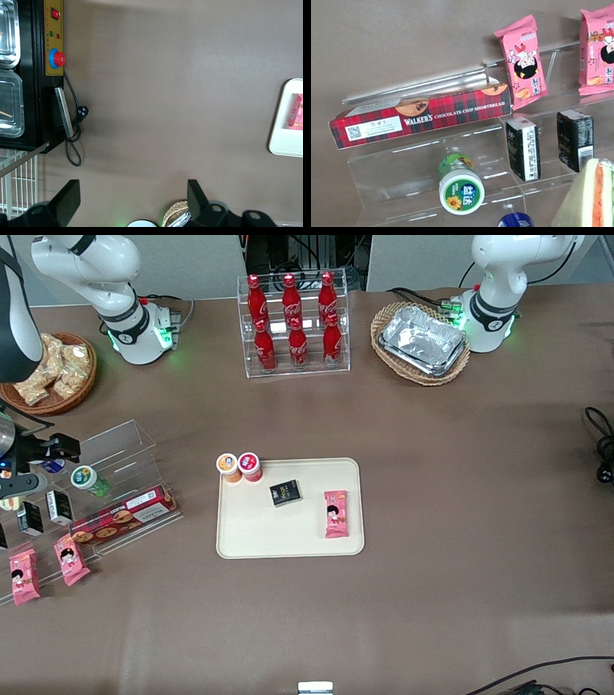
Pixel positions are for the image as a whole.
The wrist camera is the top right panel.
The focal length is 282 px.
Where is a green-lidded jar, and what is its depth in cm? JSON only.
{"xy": [462, 189], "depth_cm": 33.6}
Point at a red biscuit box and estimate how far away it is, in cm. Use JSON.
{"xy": [422, 116], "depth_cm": 36.8}
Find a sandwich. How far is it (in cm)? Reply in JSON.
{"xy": [598, 222], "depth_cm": 31.2}
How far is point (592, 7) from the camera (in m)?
0.441
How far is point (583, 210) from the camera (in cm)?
31.3
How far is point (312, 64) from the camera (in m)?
0.448
